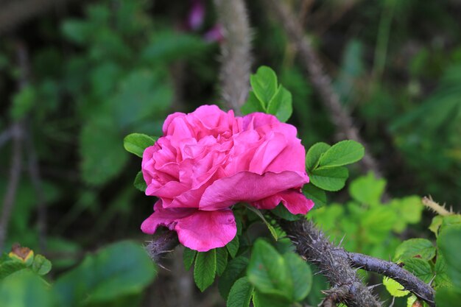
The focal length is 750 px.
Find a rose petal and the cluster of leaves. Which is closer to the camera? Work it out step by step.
Rose petal: at (249, 188), depth ≈ 36.7 cm
Cluster of leaves: at (370, 218), depth ≈ 55.1 cm
Depths: 36.7 < 55.1
Closer to the camera: rose petal
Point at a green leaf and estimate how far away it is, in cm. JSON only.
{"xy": [107, 275], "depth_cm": 29.8}
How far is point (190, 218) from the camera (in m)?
0.374
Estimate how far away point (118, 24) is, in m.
0.804
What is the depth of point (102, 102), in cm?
78.6
